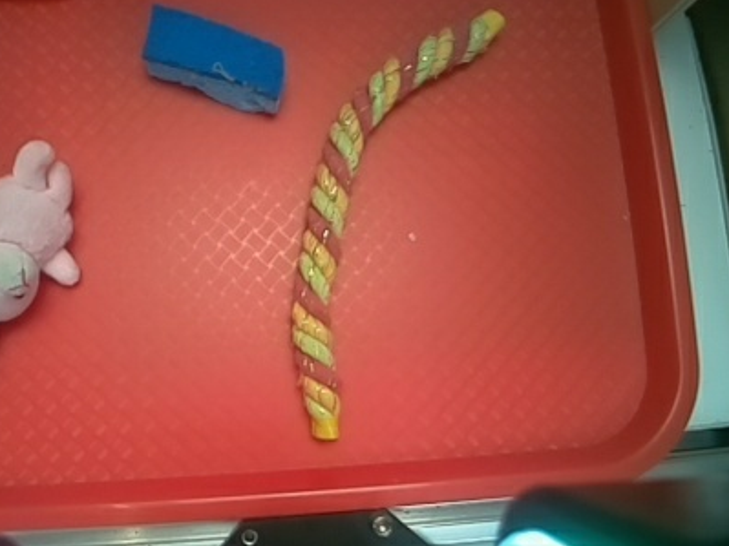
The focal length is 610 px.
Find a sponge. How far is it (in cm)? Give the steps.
Pixel: (212, 55)
Edge pixels: (147, 37), (283, 86)
Size in pixels = sqrt((283 - 147)^2 + (86 - 37)^2) = 145 px
Real size: about 6.8 cm
Distance = focal length * real size / size in pixels = 610 * 6.8 / 145 = 28.6 cm
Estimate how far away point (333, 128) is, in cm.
28.3
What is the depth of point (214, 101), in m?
0.290
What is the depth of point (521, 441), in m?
0.283
